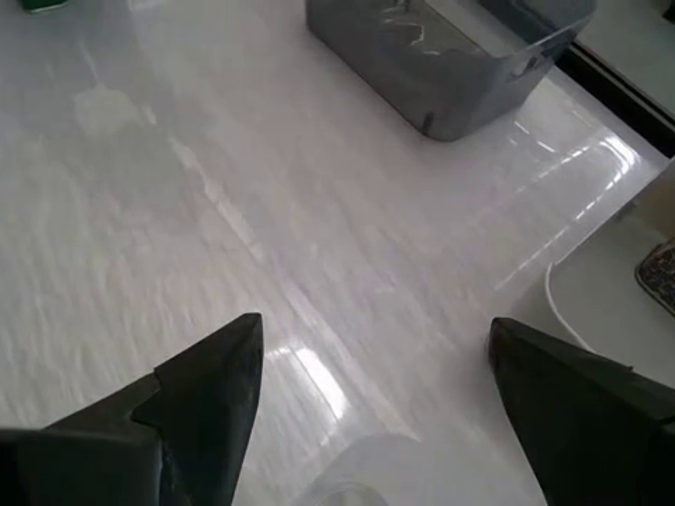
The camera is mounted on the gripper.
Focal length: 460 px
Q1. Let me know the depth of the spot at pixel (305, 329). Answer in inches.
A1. Looks like 10.2in.

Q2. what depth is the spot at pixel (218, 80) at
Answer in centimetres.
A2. Approximately 35.0cm.

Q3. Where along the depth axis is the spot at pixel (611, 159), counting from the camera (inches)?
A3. I'd estimate 14.6in.

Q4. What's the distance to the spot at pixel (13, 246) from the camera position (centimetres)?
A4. Looks like 25.9cm.

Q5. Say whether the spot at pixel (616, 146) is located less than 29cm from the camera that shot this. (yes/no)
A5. No.

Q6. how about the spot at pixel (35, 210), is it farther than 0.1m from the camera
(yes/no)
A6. Yes.

